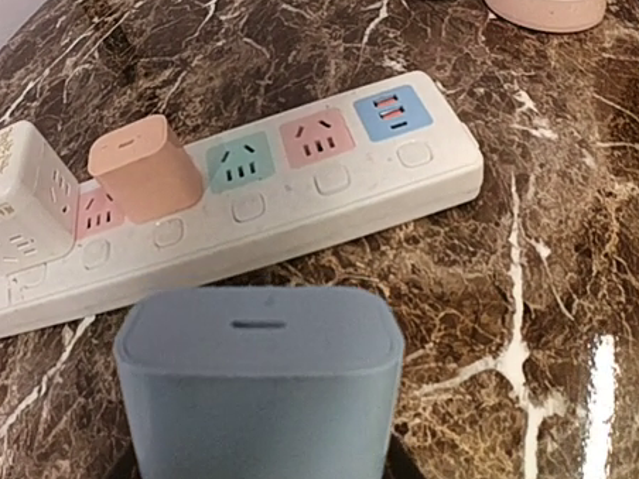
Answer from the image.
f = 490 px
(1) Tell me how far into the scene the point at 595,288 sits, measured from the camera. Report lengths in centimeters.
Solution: The z-distance from the camera to the point at 595,288 is 20.2 cm.
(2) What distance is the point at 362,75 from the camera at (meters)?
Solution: From the viewpoint of this photo, the point at 362,75 is 0.310 m away.
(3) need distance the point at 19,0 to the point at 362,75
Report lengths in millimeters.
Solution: Measured point to point, the point at 19,0 and the point at 362,75 are 553 mm apart.
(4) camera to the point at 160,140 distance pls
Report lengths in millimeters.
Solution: The point at 160,140 is at a depth of 204 mm.
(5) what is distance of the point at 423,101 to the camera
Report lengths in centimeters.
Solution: The point at 423,101 sits 24.4 cm from the camera.
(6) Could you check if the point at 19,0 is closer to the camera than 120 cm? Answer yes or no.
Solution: Yes
